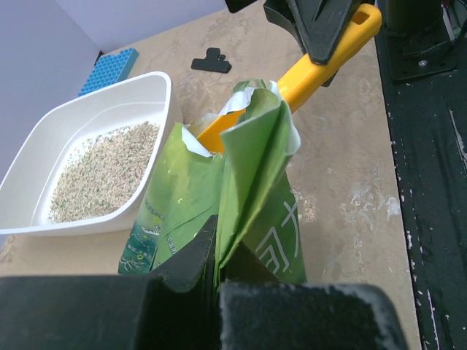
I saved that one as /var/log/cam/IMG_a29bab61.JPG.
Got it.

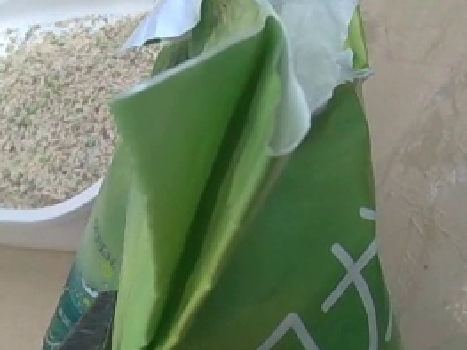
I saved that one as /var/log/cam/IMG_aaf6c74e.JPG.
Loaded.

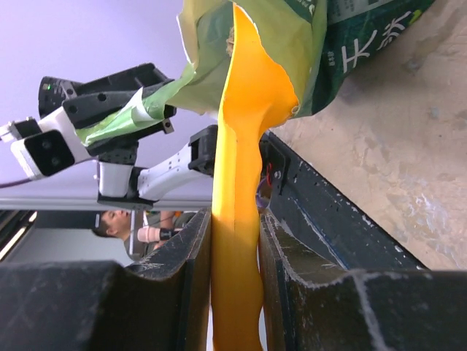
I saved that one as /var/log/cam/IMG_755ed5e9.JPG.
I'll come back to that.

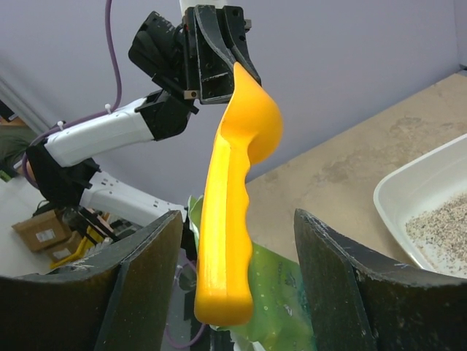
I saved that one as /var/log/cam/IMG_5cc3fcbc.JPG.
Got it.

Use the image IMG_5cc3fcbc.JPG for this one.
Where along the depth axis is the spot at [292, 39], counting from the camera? Approximately 0.702 m
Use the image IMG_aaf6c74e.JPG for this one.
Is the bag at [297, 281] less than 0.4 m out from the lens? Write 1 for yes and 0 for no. 1
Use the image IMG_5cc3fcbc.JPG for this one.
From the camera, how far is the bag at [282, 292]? Approximately 0.333 m
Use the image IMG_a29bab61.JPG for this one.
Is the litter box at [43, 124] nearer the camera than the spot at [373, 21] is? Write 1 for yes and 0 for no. 0
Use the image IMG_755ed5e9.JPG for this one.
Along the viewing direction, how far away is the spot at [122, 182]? Approximately 0.560 m
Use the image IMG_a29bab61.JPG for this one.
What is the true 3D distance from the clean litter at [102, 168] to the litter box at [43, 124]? Approximately 0.174 m
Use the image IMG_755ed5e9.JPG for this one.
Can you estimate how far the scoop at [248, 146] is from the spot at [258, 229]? Approximately 0.042 m
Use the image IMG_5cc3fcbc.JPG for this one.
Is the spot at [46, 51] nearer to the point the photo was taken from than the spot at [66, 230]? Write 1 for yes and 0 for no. 1
